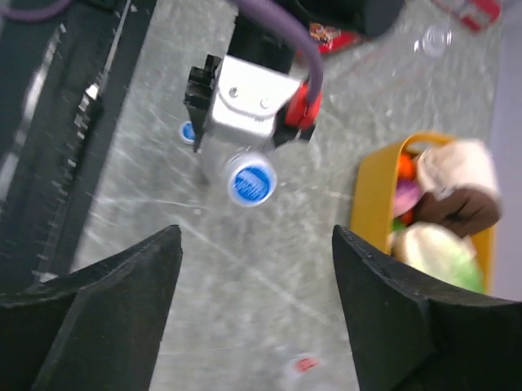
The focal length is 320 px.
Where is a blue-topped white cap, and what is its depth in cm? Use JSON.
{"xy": [250, 175], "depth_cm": 19.8}
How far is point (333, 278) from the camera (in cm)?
54.0
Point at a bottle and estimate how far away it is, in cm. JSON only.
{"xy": [403, 57], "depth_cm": 61.9}
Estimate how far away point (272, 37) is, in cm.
24.5
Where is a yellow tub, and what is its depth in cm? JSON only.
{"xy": [372, 209], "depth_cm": 48.5}
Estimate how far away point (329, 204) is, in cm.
54.4
